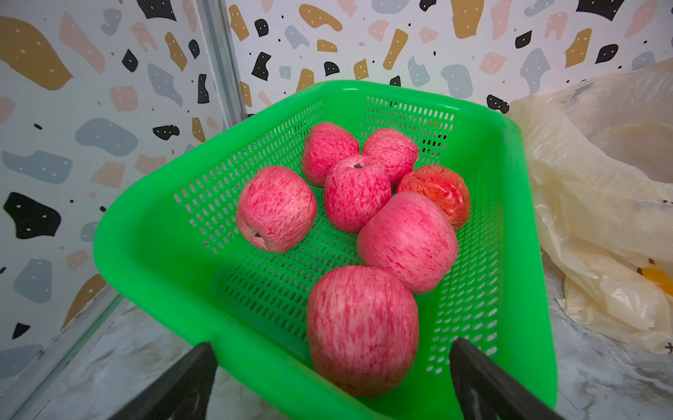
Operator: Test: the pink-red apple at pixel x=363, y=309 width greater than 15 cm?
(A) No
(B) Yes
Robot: A
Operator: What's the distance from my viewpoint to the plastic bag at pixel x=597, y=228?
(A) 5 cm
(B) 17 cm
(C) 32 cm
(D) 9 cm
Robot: B
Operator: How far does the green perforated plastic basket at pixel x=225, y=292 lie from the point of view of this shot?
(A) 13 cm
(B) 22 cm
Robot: B
